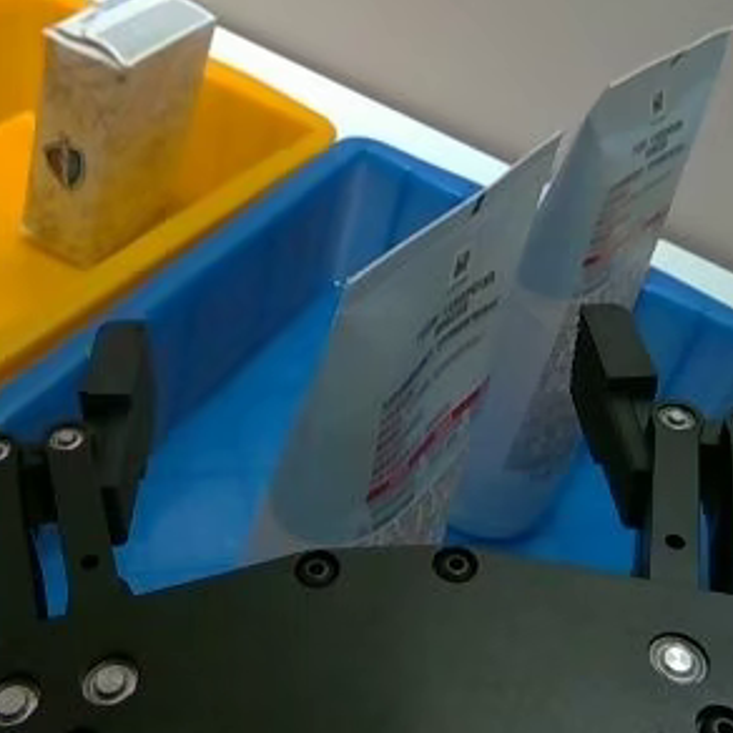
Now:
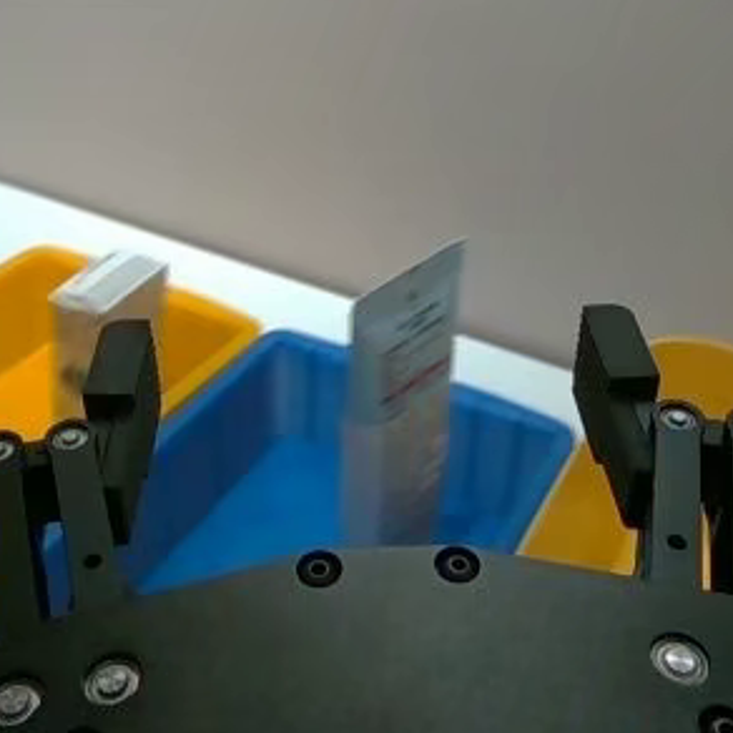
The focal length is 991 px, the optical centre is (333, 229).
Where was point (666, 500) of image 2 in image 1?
on the gripper
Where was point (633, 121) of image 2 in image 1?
out of view
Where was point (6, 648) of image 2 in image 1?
on the gripper
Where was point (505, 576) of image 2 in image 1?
on the gripper
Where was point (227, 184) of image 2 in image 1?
out of view
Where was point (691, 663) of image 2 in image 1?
on the gripper
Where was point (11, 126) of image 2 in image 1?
out of view
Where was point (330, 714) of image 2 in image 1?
on the gripper
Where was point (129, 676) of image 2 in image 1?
on the gripper
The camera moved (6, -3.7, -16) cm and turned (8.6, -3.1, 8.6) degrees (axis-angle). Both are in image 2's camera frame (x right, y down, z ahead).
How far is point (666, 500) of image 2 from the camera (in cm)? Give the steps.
In image 1: it moves with the camera, so can't triangulate
Depth by eye ≈ 14.0 cm
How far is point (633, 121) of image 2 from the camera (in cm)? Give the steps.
In image 1: out of view, so can't triangulate
Depth by eye ≈ 54.1 cm
